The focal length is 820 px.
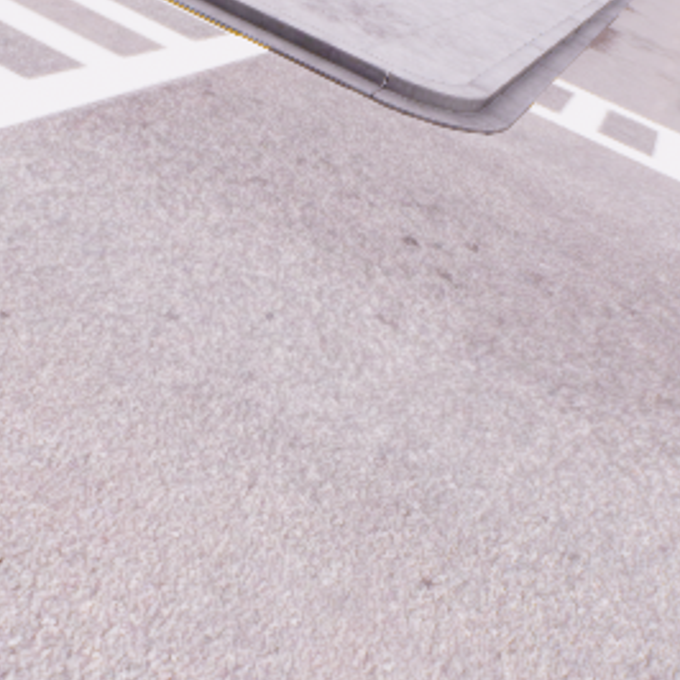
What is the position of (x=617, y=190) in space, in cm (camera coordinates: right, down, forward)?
(323, -179, 1005)

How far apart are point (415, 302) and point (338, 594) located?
280 centimetres

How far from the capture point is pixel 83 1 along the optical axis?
344 inches

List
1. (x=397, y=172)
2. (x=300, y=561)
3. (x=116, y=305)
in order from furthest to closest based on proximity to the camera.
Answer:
(x=397, y=172), (x=116, y=305), (x=300, y=561)

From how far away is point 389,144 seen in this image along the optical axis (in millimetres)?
8521

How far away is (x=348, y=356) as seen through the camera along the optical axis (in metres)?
5.12

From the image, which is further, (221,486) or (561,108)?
(561,108)

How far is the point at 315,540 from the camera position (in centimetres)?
380

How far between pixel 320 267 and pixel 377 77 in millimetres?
4714

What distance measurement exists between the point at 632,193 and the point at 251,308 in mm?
6646

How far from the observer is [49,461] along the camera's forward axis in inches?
140

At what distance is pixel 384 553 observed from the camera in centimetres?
391

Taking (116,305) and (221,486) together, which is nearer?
(221,486)

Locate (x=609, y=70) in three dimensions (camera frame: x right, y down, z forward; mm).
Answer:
(5164, -5280, 16464)

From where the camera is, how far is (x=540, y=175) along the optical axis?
948 centimetres

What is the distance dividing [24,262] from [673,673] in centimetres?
399

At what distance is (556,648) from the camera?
152 inches

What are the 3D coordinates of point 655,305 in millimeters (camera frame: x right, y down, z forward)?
(2756, -317, 7588)

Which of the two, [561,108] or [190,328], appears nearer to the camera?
[190,328]

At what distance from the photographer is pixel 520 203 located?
27.8ft

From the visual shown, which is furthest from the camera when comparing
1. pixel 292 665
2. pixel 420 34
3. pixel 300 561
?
pixel 420 34

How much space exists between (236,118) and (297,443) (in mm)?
4279

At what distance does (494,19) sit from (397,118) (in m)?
7.07
